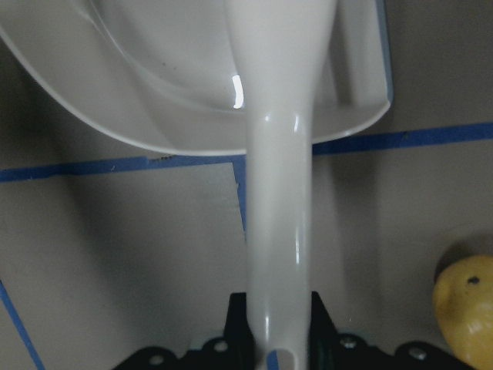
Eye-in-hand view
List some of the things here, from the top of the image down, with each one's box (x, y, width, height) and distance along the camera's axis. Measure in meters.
white bowl: [0, 0, 391, 155]; 0.189 m
yellow fruit: [433, 255, 60, 115]; 0.194 m

